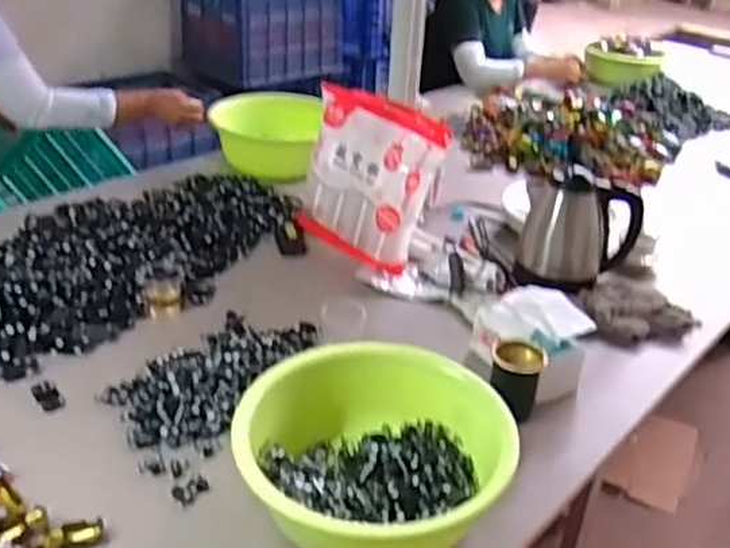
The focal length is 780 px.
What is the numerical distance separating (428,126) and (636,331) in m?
0.497

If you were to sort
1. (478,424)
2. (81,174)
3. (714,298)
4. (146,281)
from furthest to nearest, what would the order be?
(81,174) > (714,298) > (146,281) > (478,424)

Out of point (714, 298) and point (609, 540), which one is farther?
point (609, 540)

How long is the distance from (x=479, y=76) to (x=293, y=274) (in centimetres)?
140.1

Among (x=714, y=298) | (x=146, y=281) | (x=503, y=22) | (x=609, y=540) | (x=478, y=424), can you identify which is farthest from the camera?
(x=503, y=22)

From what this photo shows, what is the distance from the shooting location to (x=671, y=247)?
1646 mm

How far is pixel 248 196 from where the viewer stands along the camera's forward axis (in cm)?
159.8

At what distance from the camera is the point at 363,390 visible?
104.5cm

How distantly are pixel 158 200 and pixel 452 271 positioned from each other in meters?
0.561

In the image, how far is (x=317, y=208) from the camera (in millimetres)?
1518

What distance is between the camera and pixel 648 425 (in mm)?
2295

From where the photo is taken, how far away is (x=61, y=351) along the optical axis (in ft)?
3.816

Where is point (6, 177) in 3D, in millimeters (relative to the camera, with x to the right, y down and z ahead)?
(-982, -264, 2181)

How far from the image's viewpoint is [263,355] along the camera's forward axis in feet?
3.800

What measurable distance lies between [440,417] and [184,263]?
0.579 m

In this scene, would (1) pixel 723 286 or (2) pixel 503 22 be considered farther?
(2) pixel 503 22

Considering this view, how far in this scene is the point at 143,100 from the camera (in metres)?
1.627

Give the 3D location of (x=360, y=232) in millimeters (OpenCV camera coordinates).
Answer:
(-7, -77, 1451)

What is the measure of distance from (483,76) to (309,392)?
5.928 feet

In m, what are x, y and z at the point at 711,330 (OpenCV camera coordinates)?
(0.631, 0.102, 1.383)

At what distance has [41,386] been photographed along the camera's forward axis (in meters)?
1.108

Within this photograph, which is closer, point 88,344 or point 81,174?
point 88,344

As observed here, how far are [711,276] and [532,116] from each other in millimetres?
765
